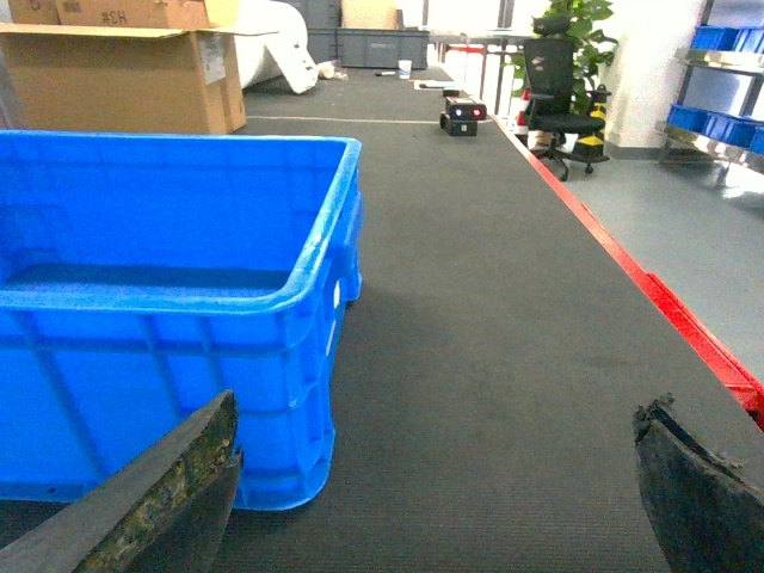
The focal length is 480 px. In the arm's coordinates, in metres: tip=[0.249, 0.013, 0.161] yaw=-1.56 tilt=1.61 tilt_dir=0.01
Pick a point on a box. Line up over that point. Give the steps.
Box: pixel (180, 357)
Going straight down, the gripper lands: below the picture
Error right in the picture ≈ -0.121 m
Error up in the picture ≈ 0.123 m
Picture right, in the arm's axes = (cos(yaw), sin(yaw)) = (cos(-1.56), sin(-1.56)) = (0.011, -1.000)
Picture up, in the arm's axes = (-sin(yaw), cos(yaw)) = (1.000, 0.011)
Move = error right × picture right + error up × picture up = -0.121 × (0.011, -1.000) + 0.123 × (1.000, 0.011) = (0.122, 0.122) m
New position = tip + move = (0.249, 0.013) + (0.122, 0.122) = (0.371, 0.135) m
Length of the move = √(0.122² + 0.122²) = 0.173 m
Lined up to begin with (within 0.02 m)? 0.173 ≥ 0.02, so no
